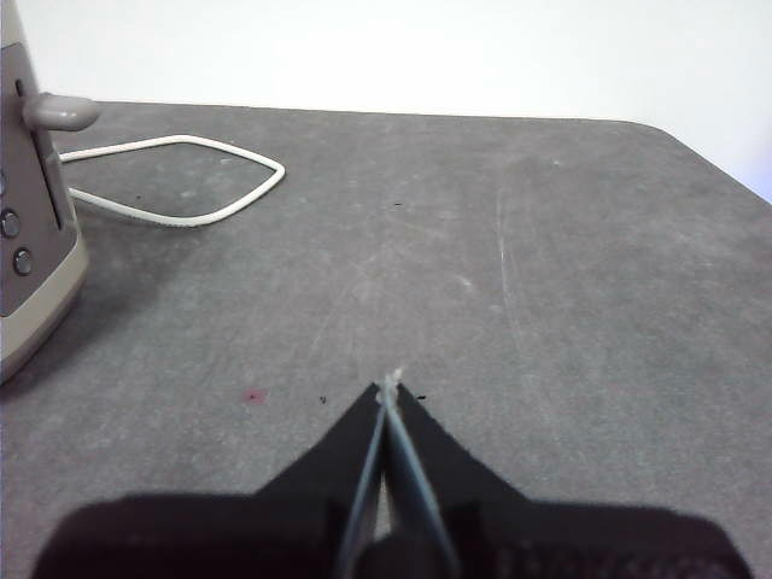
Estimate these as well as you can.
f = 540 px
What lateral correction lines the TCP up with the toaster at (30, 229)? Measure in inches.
left by 7.1

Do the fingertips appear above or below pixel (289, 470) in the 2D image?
above

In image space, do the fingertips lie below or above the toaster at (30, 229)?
below

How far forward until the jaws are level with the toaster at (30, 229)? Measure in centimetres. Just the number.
14.9

